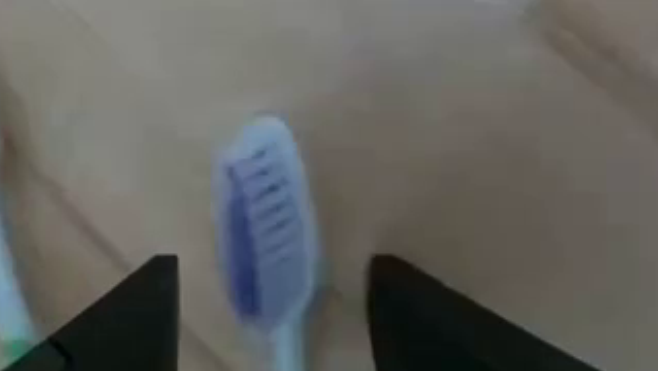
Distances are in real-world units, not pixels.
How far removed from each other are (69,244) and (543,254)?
0.08m

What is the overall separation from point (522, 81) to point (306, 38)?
1.23 inches

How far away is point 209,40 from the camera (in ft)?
0.35

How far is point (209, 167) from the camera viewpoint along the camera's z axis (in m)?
0.11

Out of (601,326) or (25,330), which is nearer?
(601,326)

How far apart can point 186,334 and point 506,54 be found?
0.07 m

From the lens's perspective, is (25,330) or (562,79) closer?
(562,79)

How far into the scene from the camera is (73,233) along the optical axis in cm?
12.0

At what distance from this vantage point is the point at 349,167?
0.11 meters

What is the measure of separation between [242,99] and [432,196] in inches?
1.30

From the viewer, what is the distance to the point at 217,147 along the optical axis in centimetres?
11.0

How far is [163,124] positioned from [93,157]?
0.02 meters

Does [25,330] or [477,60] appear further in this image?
[25,330]

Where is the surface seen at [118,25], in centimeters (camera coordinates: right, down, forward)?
(-3.6, -2.7, 10.9)

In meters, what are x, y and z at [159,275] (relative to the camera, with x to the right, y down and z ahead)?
(-0.024, 0.013, 0.094)

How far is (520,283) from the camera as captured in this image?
0.10 m

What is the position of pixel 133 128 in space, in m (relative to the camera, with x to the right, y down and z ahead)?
(-0.034, -0.010, 0.113)

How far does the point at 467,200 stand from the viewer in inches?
4.06

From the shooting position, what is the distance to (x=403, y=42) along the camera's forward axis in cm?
10.0

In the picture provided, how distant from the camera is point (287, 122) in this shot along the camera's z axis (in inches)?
4.19
